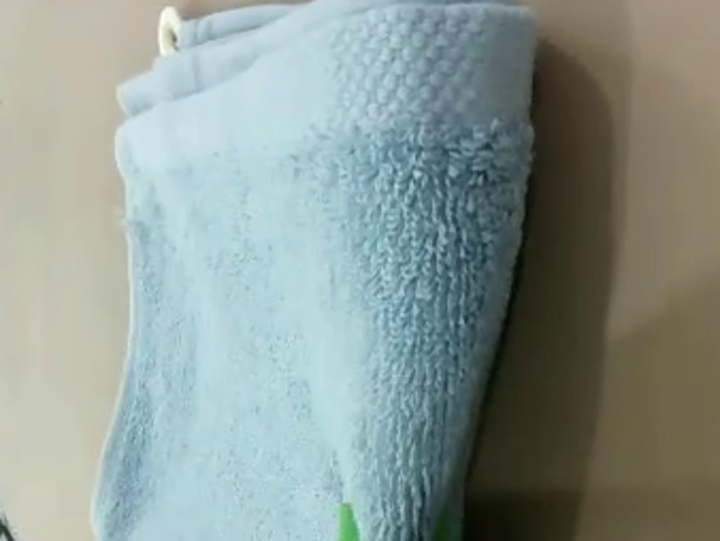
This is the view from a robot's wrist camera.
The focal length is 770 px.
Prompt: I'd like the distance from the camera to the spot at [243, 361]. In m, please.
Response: approximately 0.195 meters

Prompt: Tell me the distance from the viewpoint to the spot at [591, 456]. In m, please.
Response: approximately 0.139 meters

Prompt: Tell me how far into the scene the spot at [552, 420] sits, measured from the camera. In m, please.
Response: approximately 0.145 meters

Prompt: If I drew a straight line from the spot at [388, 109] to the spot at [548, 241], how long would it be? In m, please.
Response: approximately 0.041 meters

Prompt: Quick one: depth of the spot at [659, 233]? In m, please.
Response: approximately 0.123 meters

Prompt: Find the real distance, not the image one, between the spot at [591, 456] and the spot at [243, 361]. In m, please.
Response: approximately 0.093 meters

